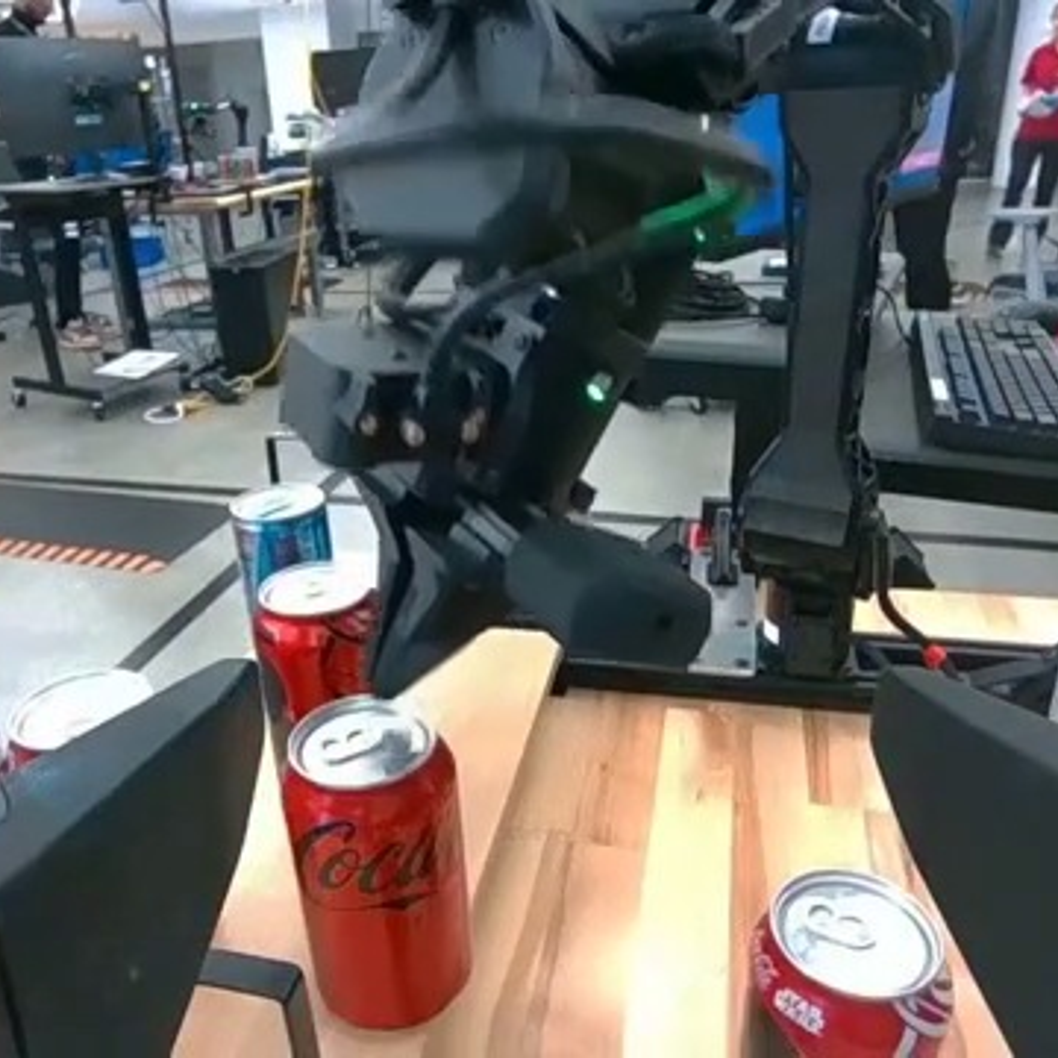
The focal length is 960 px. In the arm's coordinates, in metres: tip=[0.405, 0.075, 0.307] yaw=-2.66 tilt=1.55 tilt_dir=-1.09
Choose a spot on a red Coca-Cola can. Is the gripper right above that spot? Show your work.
Red Coca-Cola can: at (850, 983)
Where the gripper would land: below the image
Error right in the image ≈ 0.095 m
Error up in the image ≈ 0.130 m
Image right, in the arm's axes = (cos(yaw), sin(yaw)) = (cos(-2.66), sin(-2.66)) = (-0.886, -0.463)
Image up, in the arm's axes = (-sin(yaw), cos(yaw)) = (0.463, -0.886)
Move = error right × image right + error up × image up = 0.095 × (-0.886, -0.463) + 0.130 × (0.463, -0.886) = (-0.024, -0.159) m
New position = tip + move = (0.405, 0.075) + (-0.024, -0.159) = (0.381, -0.084) m
Length of the move = √((-0.024)² + (-0.159)²) = 0.161 m
Lined up (within 0.02 m)? 0.161 ≥ 0.02, so no
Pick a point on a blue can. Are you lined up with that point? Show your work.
Blue can: at (283, 533)
Where the gripper would land: below the image
Error right in the image ≈ -0.125 m
Error up in the image ≈ 0.380 m
Image right, in the arm's axes = (cos(yaw), sin(yaw)) = (cos(-2.66), sin(-2.66)) = (-0.886, -0.463)
Image up, in the arm's axes = (-sin(yaw), cos(yaw)) = (0.463, -0.886)
Move = error right × image right + error up × image up = -0.125 × (-0.886, -0.463) + 0.380 × (0.463, -0.886) = (0.287, -0.279) m
New position = tip + move = (0.405, 0.075) + (0.287, -0.279) = (0.692, -0.204) m
Length of the move = √(0.287² + (-0.279)²) = 0.400 m
Lined up (within 0.02 m)? 0.400 ≥ 0.02, so no
